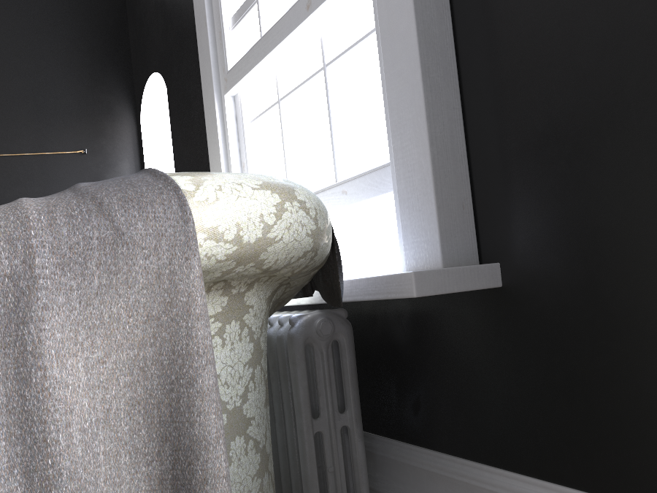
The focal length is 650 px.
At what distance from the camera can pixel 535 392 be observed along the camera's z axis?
1.69 metres

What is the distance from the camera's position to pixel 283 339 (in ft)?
7.12

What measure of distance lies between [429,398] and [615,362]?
747 mm

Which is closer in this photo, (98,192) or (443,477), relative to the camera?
(98,192)

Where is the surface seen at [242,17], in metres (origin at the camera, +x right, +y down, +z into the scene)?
(-0.40, -1.06, 3.05)

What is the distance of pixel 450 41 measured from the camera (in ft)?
6.16

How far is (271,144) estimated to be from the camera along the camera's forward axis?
300 centimetres

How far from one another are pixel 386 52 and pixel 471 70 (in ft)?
0.89

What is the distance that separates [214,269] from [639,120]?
0.95 metres

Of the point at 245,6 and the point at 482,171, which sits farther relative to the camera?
the point at 245,6

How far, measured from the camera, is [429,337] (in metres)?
2.08

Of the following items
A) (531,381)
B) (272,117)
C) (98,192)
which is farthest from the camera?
(272,117)

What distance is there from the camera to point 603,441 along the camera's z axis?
151 centimetres

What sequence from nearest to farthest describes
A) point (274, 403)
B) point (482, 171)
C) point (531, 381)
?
1. point (531, 381)
2. point (482, 171)
3. point (274, 403)

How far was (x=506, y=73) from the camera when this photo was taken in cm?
172

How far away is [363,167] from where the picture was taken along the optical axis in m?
2.31

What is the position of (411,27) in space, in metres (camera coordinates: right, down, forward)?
(0.23, -0.62, 1.84)

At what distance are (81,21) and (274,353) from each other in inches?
161

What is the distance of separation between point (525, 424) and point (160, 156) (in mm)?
4235

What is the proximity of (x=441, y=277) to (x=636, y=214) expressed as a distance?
493 mm

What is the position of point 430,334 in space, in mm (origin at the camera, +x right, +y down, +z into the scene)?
(328, 285, 2072)

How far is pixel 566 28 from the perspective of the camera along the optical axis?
154 centimetres

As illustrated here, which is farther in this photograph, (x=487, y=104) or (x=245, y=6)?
(x=245, y=6)
